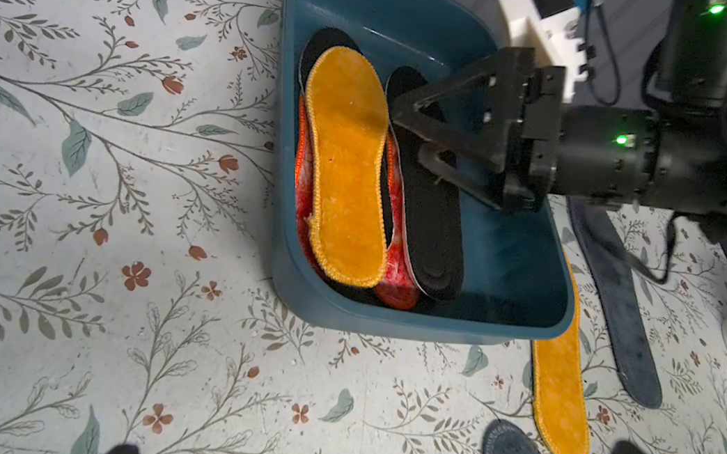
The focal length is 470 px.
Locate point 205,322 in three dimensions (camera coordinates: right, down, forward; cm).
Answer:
(-9.7, 5.5, 29.5)

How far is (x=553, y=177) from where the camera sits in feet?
0.922

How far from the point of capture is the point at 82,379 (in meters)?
0.253

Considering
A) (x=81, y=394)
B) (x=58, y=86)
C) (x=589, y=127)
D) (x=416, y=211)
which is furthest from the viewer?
(x=416, y=211)

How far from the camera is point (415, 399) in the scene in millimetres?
346

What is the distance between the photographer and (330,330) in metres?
0.334

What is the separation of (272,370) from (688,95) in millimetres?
287

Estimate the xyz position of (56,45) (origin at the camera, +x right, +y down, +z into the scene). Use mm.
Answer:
(-215, -120, 326)

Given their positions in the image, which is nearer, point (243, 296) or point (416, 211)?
point (243, 296)

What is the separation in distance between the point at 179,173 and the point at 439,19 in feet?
1.077

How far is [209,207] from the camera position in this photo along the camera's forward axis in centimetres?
33.1

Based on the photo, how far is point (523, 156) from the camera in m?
0.283

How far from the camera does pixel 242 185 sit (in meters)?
0.351

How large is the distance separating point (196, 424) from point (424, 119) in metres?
0.214

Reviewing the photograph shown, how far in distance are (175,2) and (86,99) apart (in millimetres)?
129

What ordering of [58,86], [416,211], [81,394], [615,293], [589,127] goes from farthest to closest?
[615,293] → [416,211] → [58,86] → [589,127] → [81,394]

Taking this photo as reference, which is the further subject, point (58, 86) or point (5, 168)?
point (58, 86)

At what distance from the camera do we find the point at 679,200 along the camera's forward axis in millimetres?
268

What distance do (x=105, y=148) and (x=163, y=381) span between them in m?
0.148

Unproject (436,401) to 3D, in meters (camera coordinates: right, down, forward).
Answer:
(0.055, 0.120, 0.353)

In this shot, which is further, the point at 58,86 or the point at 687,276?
the point at 687,276

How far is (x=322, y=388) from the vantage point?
314 millimetres

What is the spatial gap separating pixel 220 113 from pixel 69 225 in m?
0.137
